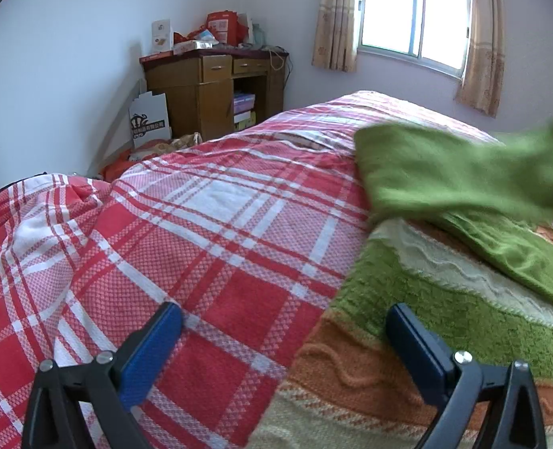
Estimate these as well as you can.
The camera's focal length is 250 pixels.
checking depth order, the surface at 326,418 or the surface at 288,263 nearer the camera? It's the surface at 326,418.
Estimate depth: the surface at 152,313. About 0.098 metres from the camera.
When you look at this photo, can you tell me which of the two, the surface at 160,289 or the surface at 336,92, is positioned farther away from the camera that took it? It's the surface at 336,92.
Tell me the distance from the camera to the surface at 442,110. Estimated at 1.509 metres.
distance from camera to the surface at 184,208? 0.158 metres.
